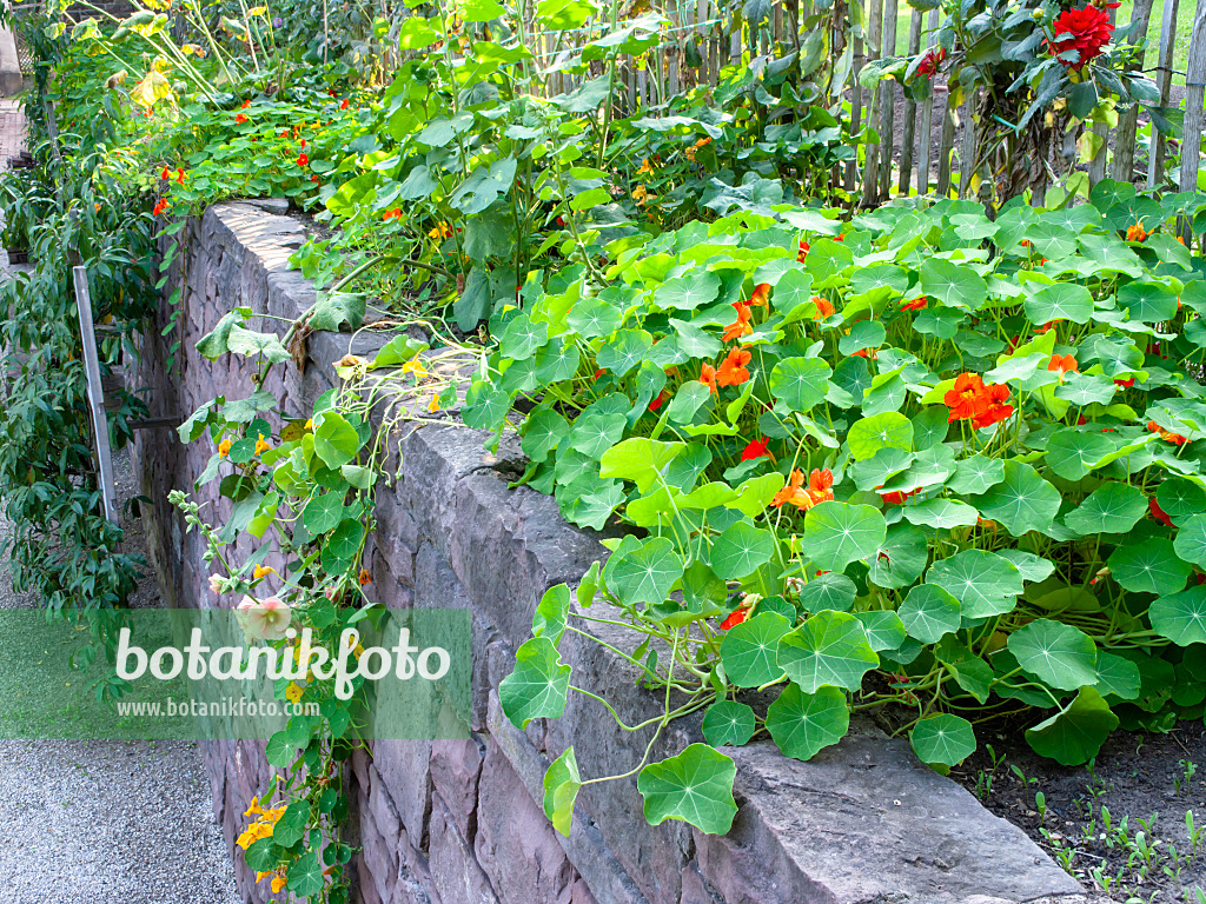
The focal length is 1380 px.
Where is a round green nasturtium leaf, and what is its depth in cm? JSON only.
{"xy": [691, 790], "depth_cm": 129.4}
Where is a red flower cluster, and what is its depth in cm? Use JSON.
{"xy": [976, 401], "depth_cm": 147.7}
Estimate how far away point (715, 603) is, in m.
1.405
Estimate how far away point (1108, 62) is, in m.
1.936
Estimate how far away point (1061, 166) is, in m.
2.091
